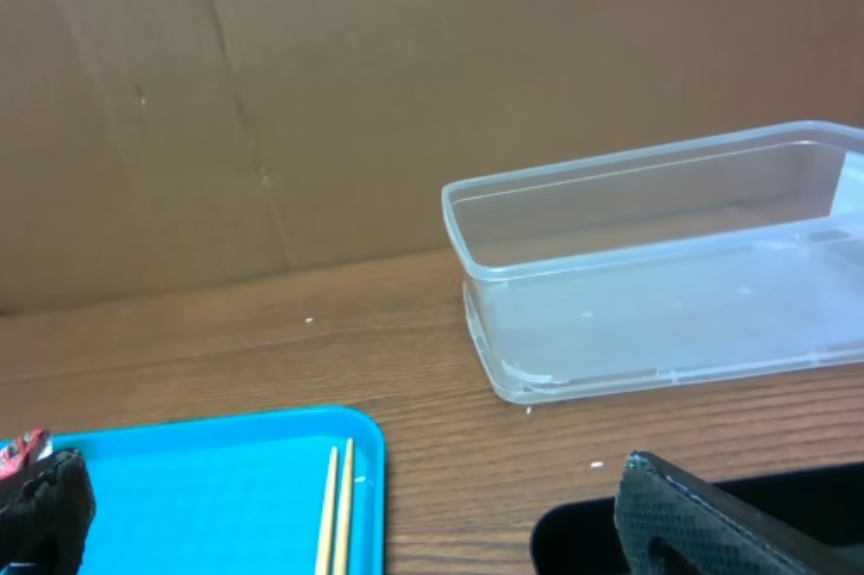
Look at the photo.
estimated depth of the chopstick at pixel (331, 467): 13.8 inches
the chopstick at pixel (331, 467) left-right relation to gripper: Left
